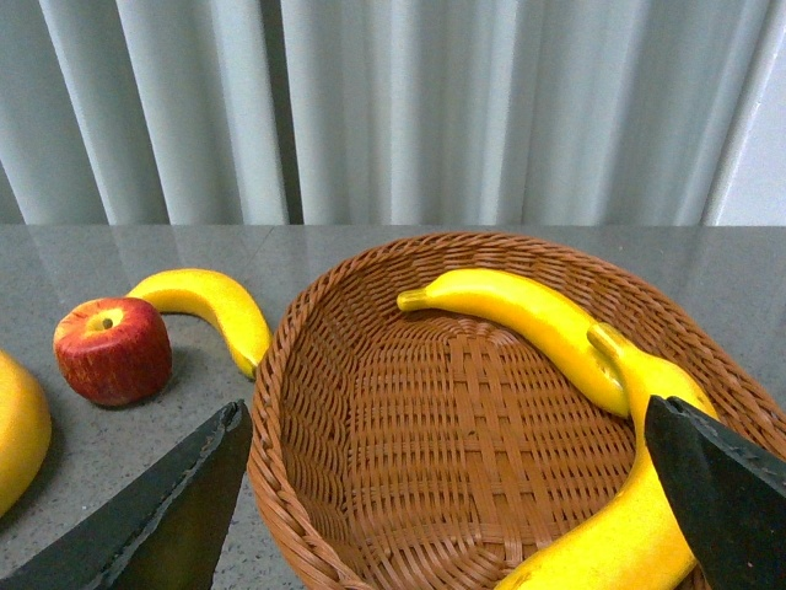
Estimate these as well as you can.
Vertically, in the gripper's view, how far is the finger-side banana @ x=614, y=515 from the jaws' center line? 0.106 metres down.
Can you see if the curtain-side banana @ x=529, y=315 is left of the fingertips? No.
Please say whether the finger-side banana @ x=614, y=515 lies to the right of the robot's hand. Yes.
How far in front of the tool tip does the curtain-side banana @ x=529, y=315 sit along the tool axis, ignoring sideways offset? Roughly 0.228 metres.
